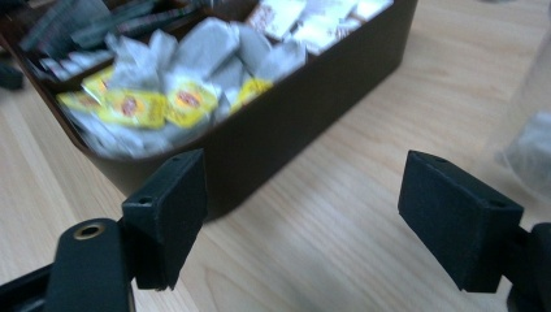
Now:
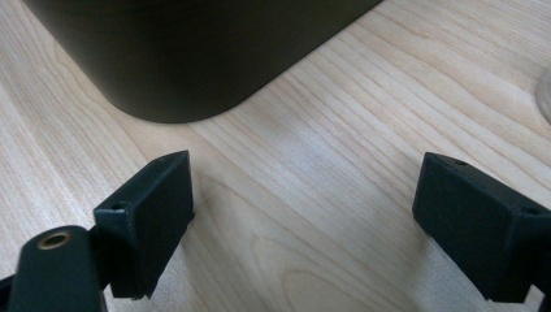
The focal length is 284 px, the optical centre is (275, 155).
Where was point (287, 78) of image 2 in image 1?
[272, 184]
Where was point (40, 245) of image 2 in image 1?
on the gripper
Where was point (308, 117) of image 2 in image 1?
[288, 216]
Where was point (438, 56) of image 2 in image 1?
[389, 156]
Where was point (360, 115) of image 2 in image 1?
[328, 211]
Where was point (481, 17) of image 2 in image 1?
[423, 120]
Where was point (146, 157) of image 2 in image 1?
hidden
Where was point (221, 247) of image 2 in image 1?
out of view
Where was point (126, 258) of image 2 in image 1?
on the gripper
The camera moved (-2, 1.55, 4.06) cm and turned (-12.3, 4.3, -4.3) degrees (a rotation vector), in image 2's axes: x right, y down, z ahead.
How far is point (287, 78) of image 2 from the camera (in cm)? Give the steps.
In image 1: (272, 184)
Lens distortion: small
Corrected for the turn = (272, 184) rotated by (12.3, -4.3, 4.3) degrees = (251, 122)
Parallax in y = 122 - 78 = 44 px
Pixels from centre = 122 - 155 = -33 px
Depth = (focal length × move down - pixels from centre × move ahead) / parallax = (284 × 1.55 - (-33) × 4.06) / 44 = (440.2 - (-133.98)) / 44 = 574.18 / 44 = 13.0 cm
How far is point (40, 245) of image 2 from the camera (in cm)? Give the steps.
In image 1: it moves with the camera, so can't triangulate
Depth ≈ 5.3 cm
